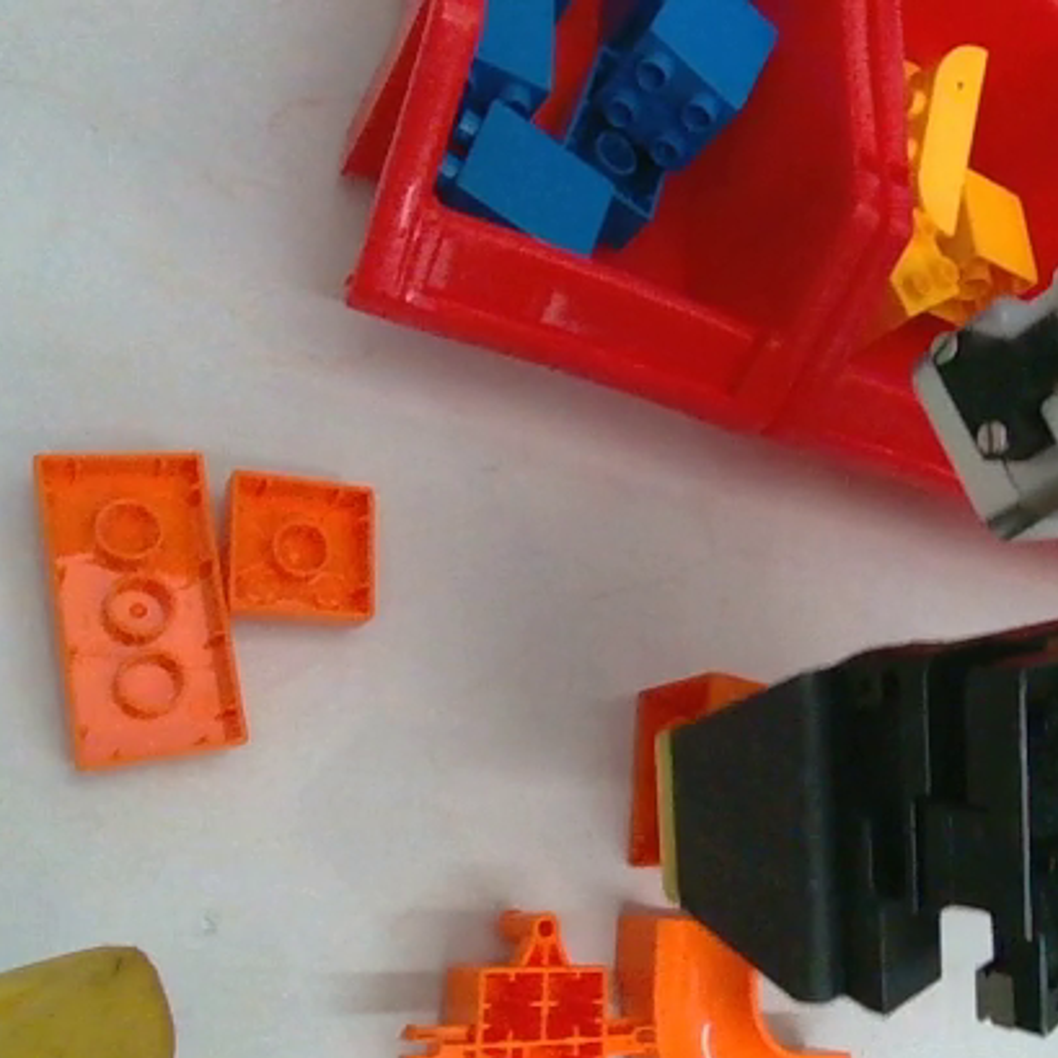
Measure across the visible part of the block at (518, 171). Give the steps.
True span ≈ 4.0 cm
Edge pixels: (466, 151), (609, 206)
Apparent span = √((609 − 466)² + (206 − 151)²) = 153 px
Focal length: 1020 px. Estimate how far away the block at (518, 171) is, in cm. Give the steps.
Distance = focal length × true span ÷ apparent span = 1020 × 4.0 ÷ 153 = 26.7 cm
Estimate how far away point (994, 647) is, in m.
0.175
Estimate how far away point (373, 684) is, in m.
0.240
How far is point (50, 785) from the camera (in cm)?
20.0
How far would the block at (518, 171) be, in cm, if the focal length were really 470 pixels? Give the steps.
Distance = focal length × true span ÷ apparent span = 470 × 4.0 ÷ 153 = 12.3 cm
